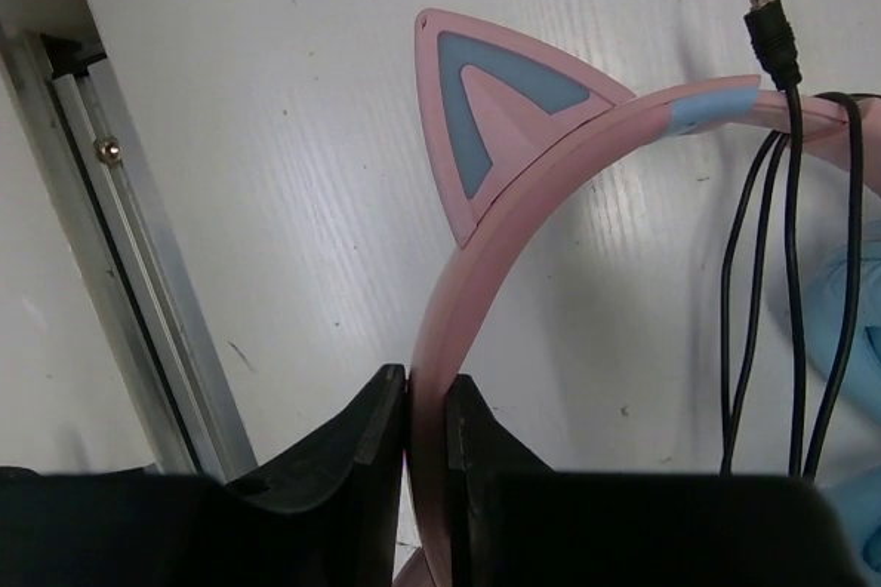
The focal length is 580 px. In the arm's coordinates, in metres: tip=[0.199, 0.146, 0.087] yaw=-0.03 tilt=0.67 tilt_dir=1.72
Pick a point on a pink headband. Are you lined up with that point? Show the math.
Pink headband: pixel (545, 154)
Going straight down, the gripper lands at: (425, 381)
Error right in the image ≈ 0.027 m
Error up in the image ≈ 0.056 m
Image right, in the arm's axes = (cos(yaw), sin(yaw)) = (cos(-0.03), sin(-0.03)) = (1.000, -0.030)
Image up, in the arm's axes = (-sin(yaw), cos(yaw)) = (0.030, 1.000)
Move = error right × image right + error up × image up = 0.027 × (1.000, -0.030) + 0.056 × (0.030, 1.000) = (0.029, 0.055) m
Target = tip + move = (0.199, 0.146) + (0.029, 0.055) = (0.228, 0.201) m
Length of the move = √(0.029² + 0.055²) = 0.062 m
Lined up (within 0.02 m)? 0.062 ≥ 0.02, so no
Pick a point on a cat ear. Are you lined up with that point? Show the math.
Cat ear: pixel (502, 95)
Going straight down, the gripper lands at: (425, 381)
Error right in the image ≈ 0.018 m
Error up in the image ≈ 0.070 m
Image right, in the arm's axes = (cos(yaw), sin(yaw)) = (cos(-0.03), sin(-0.03)) = (1.000, -0.030)
Image up, in the arm's axes = (-sin(yaw), cos(yaw)) = (0.030, 1.000)
Move = error right × image right + error up × image up = 0.018 × (1.000, -0.030) + 0.070 × (0.030, 1.000) = (0.020, 0.069) m
Target = tip + move = (0.199, 0.146) + (0.020, 0.069) = (0.219, 0.215) m
Length of the move = √(0.020² + 0.069²) = 0.072 m
Lined up (within 0.02 m)? 0.072 ≥ 0.02, so no
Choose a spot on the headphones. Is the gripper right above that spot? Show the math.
Headphones: pixel (526, 122)
Going straight down, the gripper lands at: (425, 381)
Error right in the image ≈ 0.023 m
Error up in the image ≈ 0.064 m
Image right, in the arm's axes = (cos(yaw), sin(yaw)) = (cos(-0.03), sin(-0.03)) = (1.000, -0.030)
Image up, in the arm's axes = (-sin(yaw), cos(yaw)) = (0.030, 1.000)
Move = error right × image right + error up × image up = 0.023 × (1.000, -0.030) + 0.064 × (0.030, 1.000) = (0.025, 0.063) m
Target = tip + move = (0.199, 0.146) + (0.025, 0.063) = (0.224, 0.209) m
Length of the move = √(0.025² + 0.063²) = 0.068 m
Lined up (within 0.02 m)? 0.068 ≥ 0.02, so no
